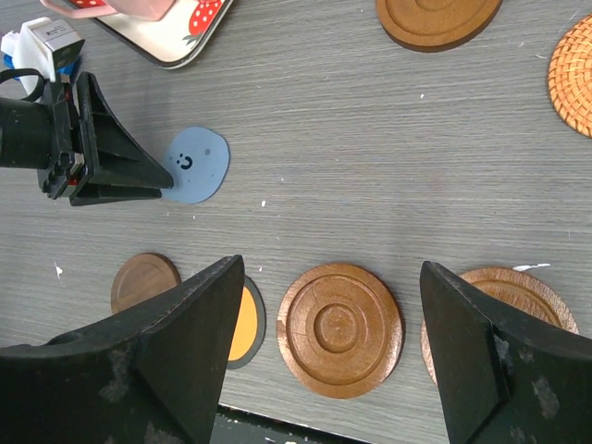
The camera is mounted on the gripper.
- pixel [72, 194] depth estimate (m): 0.39
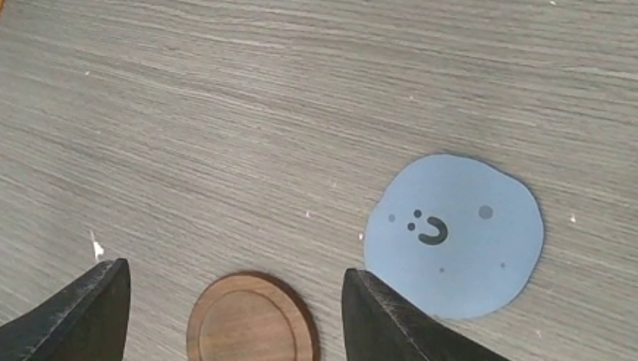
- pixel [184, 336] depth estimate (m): 0.40
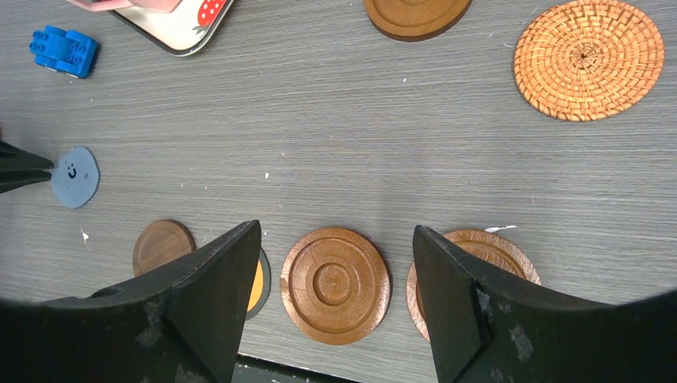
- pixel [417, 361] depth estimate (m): 0.31
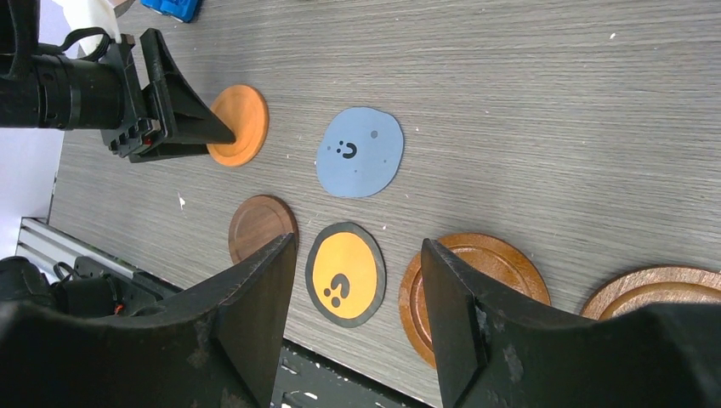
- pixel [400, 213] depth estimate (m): 0.31
